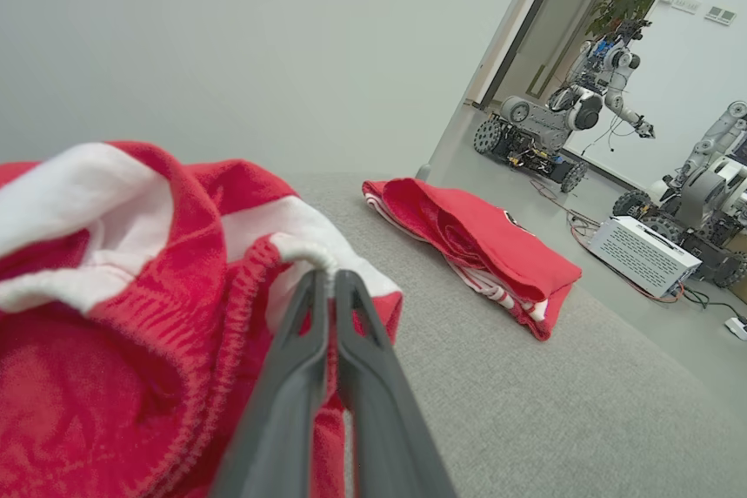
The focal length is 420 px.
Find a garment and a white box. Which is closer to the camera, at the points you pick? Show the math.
Garment: at (504, 263), depth ≈ 33.8 cm
White box: at (628, 245), depth ≈ 164.5 cm
Depths: 33.8 < 164.5
Answer: garment
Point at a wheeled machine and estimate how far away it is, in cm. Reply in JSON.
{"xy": [523, 132], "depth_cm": 255.8}
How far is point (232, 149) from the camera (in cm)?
70.5
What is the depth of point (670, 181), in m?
2.225
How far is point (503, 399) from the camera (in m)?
0.249
